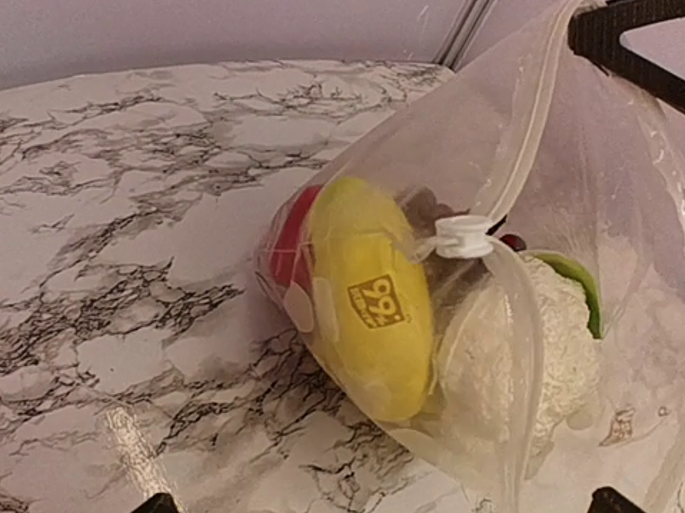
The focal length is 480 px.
1. Which is nearer to the camera, would you say: the spot at [205, 440] or the spot at [159, 120]?
spot at [205, 440]
2. Tell me if the spot at [146, 190] is nearer to the camera than 800 millimetres.
Yes
3. What's the range from the camera to the spot at [110, 279]? I need it in millimeters. No need to be exact.
310
4. Tell me how far into the scene the spot at [193, 389] sits, measured from the camera. I need it in millimeters. No need to be exact.
280
